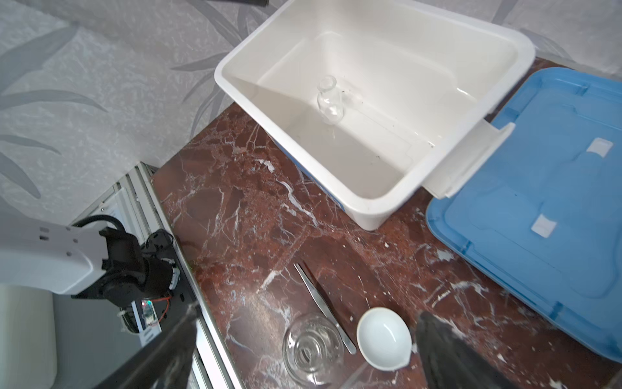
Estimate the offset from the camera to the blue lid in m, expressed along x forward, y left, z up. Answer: (0.296, -0.311, -0.031)
